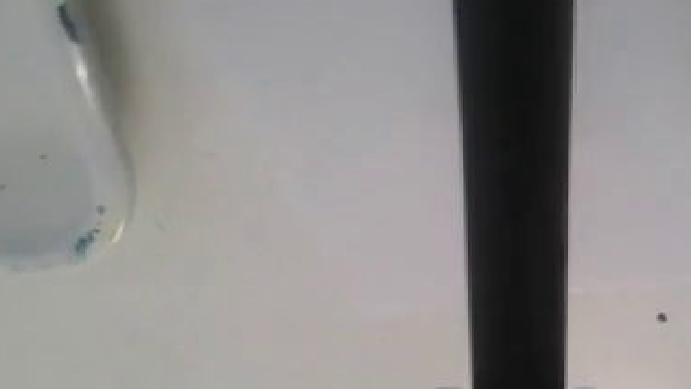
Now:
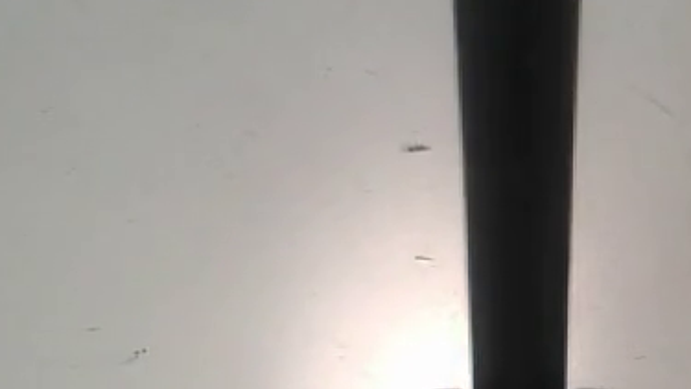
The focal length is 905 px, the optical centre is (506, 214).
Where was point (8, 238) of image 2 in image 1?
out of view
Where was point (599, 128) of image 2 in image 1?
out of view
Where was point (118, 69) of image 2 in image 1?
out of view
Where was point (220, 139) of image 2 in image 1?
out of view
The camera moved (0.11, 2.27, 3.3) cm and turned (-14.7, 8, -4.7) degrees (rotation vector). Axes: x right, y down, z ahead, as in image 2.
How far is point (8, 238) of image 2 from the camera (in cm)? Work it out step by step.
Same point in image 1: out of view, so can't triangulate
Estimated depth ~ 24.1 cm
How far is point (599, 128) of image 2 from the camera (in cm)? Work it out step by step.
Same point in image 1: out of view, so can't triangulate
Estimated depth ~ 17.4 cm
